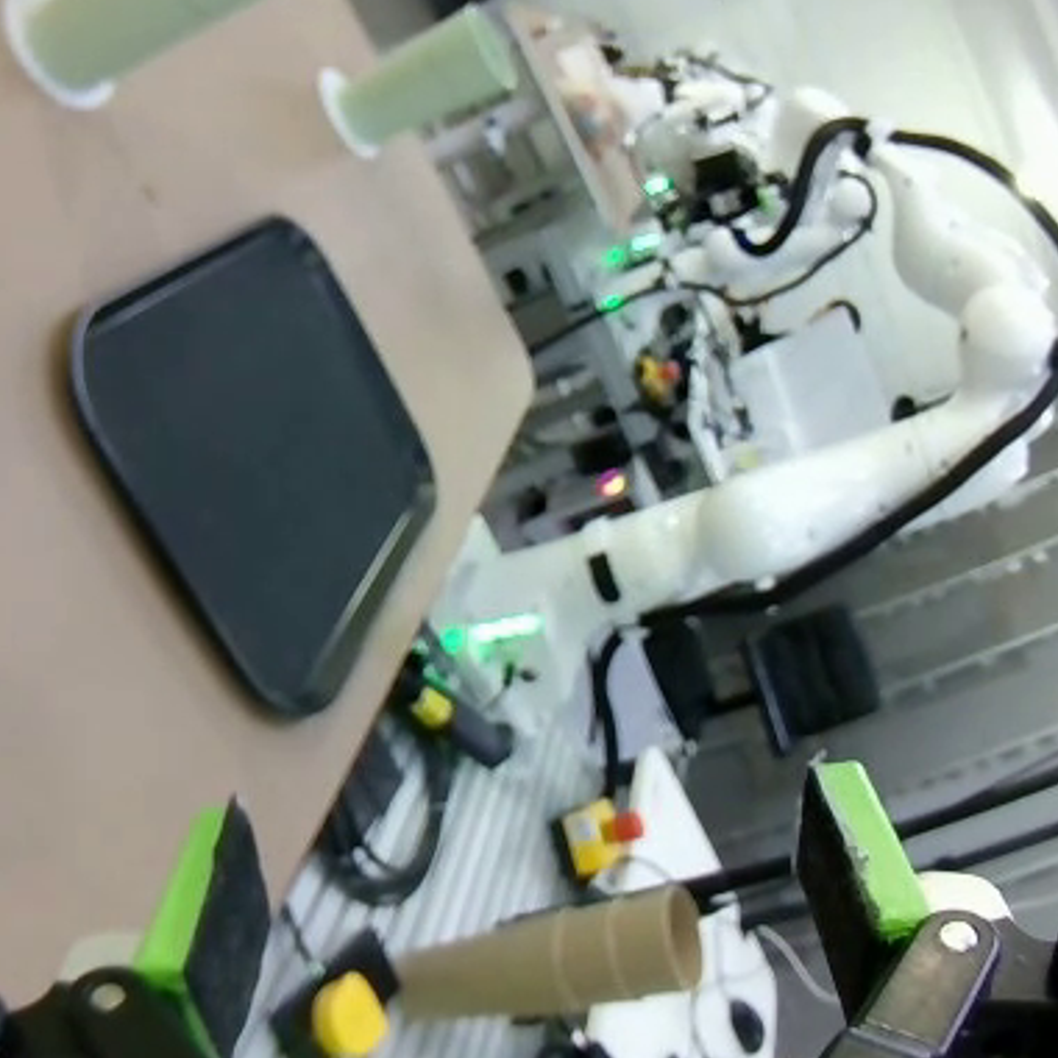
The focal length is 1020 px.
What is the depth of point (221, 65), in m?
0.762
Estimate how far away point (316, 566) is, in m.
0.637
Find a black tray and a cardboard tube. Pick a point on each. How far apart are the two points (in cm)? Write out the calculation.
Black tray: at (254, 438), depth ≈ 62.9 cm
Cardboard tube: at (552, 964), depth ≈ 71.9 cm
Offset in the image plane ≈ 45.4 cm
Depth offset = 71.9 - 62.9 = 9.0 cm
Straight-line distance = sqrt(offset in the image plane^2 + depth offset^2) = sqrt(45.4^2 + 9.0^2) = 46.3 cm
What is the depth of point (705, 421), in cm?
265.4
